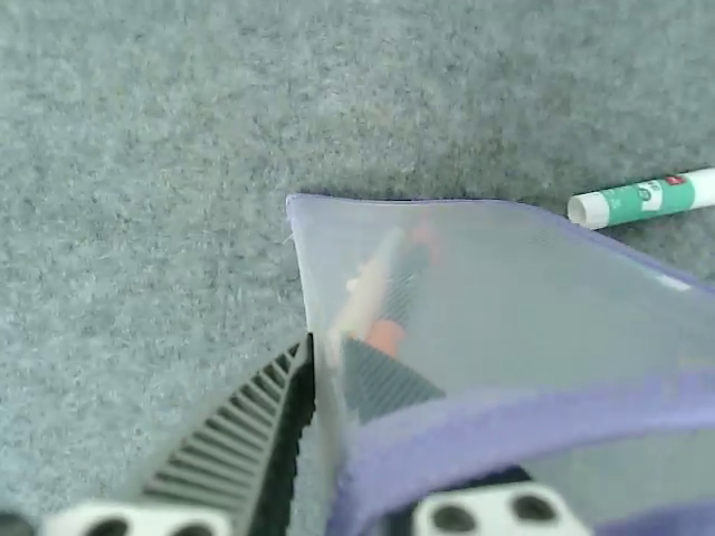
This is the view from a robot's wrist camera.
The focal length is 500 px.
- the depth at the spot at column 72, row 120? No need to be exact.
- About 27 centimetres from the camera.
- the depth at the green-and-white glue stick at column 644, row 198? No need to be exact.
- About 27 centimetres from the camera.
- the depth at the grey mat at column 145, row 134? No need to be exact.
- About 28 centimetres from the camera.
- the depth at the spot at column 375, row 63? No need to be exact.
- About 28 centimetres from the camera.
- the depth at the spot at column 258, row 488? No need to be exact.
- About 6 centimetres from the camera.
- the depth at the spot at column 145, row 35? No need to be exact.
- About 28 centimetres from the camera.
